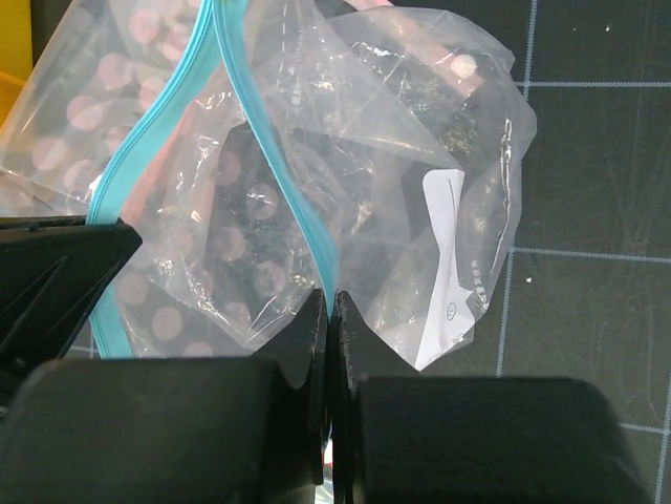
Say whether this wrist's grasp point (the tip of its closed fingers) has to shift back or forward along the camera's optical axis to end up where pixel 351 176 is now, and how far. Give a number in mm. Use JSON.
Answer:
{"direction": "forward", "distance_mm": 128}

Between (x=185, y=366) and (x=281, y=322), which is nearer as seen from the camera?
(x=185, y=366)

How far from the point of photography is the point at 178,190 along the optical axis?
288 millimetres

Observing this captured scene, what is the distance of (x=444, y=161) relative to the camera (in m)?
0.27

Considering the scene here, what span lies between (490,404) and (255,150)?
28.7cm

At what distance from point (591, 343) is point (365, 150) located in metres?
0.19

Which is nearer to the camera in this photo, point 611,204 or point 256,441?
point 256,441

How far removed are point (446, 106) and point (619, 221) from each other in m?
0.13

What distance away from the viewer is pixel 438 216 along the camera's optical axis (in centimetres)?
27.4

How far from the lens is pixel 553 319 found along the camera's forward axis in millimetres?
267

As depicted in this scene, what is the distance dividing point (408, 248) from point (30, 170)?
270 mm

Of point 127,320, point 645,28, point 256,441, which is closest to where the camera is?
point 256,441

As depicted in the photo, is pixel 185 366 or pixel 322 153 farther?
pixel 322 153

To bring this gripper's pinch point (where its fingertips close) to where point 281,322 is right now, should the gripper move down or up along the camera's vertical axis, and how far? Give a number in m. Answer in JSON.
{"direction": "down", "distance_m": 0.034}

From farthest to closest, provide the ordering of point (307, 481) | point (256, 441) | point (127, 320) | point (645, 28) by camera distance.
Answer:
1. point (127, 320)
2. point (645, 28)
3. point (307, 481)
4. point (256, 441)

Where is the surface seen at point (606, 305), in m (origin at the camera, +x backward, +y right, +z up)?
(-0.261, 0.173, -0.034)

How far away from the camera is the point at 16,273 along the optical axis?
0.15 metres

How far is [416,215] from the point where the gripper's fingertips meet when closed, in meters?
0.14

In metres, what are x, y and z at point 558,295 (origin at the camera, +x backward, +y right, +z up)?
(-0.265, 0.144, -0.029)

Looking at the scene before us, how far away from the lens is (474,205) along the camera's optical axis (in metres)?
0.27

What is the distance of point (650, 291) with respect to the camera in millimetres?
256

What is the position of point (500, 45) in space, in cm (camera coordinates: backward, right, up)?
(-26.5, 10.6, 13.4)

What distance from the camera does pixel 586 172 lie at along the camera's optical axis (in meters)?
0.26

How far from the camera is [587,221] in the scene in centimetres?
26.0

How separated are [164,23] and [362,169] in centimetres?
17.8

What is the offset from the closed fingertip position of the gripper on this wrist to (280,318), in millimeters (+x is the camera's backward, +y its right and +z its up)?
(-150, -39, -31)

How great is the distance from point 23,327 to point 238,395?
6.62 inches
